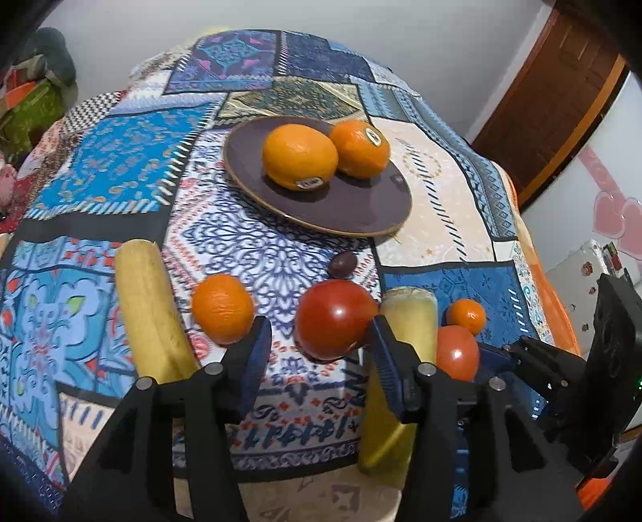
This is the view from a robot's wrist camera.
I'm trying to tell which is farther from the camera, pixel <261, 163> or the mandarin @ <223, 308>. -> pixel <261, 163>
Length of the straight line joining pixel <432, 184> and the mandarin @ <223, 308>? -> approximately 27.0 centimeters
depth of pixel <258, 214> -> approximately 18.7 centimeters
What's the range from the camera to pixel <224, 374>? -> approximately 7.2 centimeters
Which has more distance from the camera: pixel <432, 184> or pixel <473, 117>? -> pixel <473, 117>
